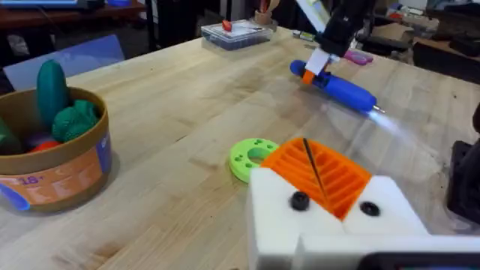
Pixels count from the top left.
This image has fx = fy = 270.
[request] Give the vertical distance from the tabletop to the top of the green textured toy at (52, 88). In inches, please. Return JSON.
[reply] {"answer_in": 5.3}
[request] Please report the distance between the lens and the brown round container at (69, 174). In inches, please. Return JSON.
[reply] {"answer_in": 11.4}
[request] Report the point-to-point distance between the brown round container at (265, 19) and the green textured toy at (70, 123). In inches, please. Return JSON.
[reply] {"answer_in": 31.0}
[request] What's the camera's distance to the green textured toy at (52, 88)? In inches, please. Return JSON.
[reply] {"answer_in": 12.6}
